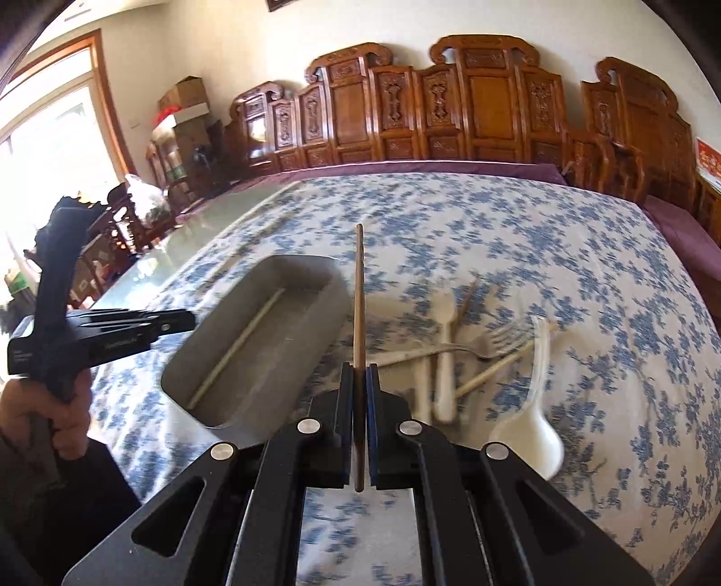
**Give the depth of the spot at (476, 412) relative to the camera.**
192 millimeters, roughly.

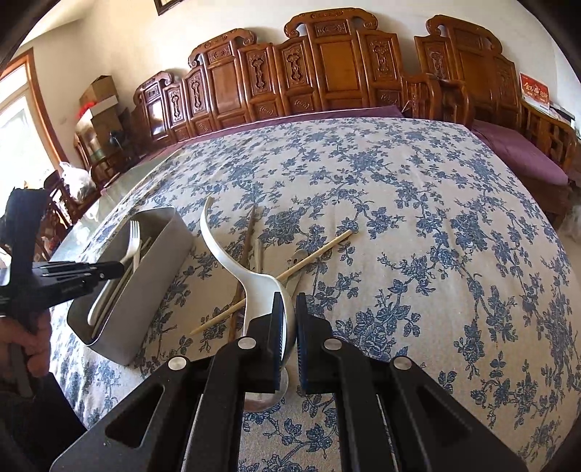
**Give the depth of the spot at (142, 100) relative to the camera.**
1294 millimeters, roughly.

